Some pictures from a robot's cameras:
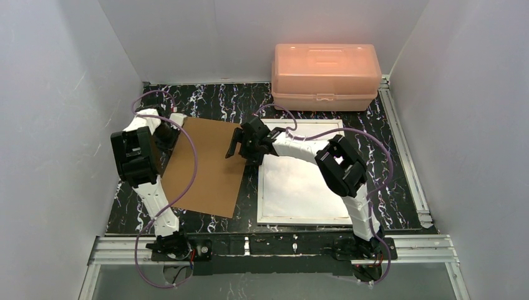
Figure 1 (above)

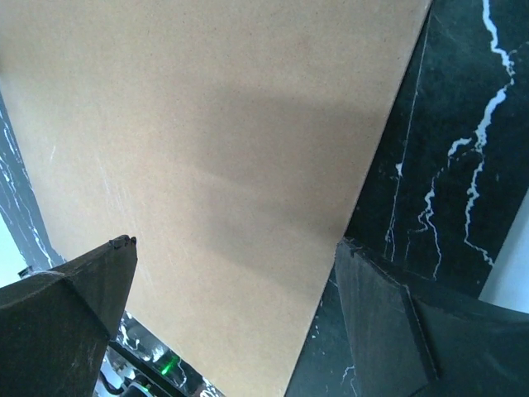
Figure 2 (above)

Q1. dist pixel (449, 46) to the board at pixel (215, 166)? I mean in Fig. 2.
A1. Around 113 mm

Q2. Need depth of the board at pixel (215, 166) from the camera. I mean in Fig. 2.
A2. Around 181 mm

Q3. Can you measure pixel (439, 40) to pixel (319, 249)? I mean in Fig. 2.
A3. Around 96 mm

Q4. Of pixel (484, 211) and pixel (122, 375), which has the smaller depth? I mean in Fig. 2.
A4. Pixel (484, 211)

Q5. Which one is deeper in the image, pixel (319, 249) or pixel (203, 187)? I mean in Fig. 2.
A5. Pixel (203, 187)

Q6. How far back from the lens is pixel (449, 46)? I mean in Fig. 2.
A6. Around 103 mm

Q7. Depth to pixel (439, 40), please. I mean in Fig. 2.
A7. Around 104 mm

